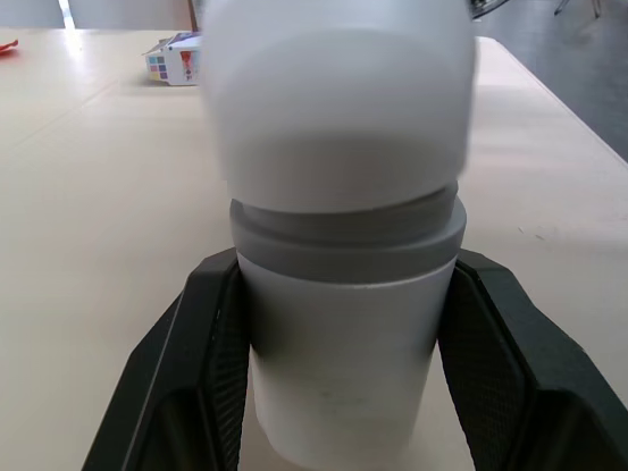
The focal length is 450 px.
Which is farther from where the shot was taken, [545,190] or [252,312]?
[545,190]

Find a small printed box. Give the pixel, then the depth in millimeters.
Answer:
(172,64), 380 millimeters

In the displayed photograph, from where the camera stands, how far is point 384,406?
0.087 m

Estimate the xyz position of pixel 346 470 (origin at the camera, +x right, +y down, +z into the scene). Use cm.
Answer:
(0.7, 4.8, 9.0)

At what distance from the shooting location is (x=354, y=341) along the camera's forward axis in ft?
0.246

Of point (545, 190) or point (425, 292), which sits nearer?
point (425, 292)

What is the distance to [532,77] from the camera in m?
0.385

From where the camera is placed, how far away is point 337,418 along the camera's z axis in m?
0.086

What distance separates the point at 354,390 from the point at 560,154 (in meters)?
0.235

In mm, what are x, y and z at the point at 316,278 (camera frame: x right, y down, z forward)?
(0, 7, 69)

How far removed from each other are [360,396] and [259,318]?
0.024 meters

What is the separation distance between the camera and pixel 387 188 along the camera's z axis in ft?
0.204

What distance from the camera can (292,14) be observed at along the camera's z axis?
6.4cm

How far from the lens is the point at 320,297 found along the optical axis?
0.070m

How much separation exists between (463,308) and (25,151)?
287mm

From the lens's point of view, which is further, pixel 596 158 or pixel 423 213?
pixel 596 158

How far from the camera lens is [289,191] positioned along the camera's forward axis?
0.063 metres

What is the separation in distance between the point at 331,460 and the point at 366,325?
0.037 m
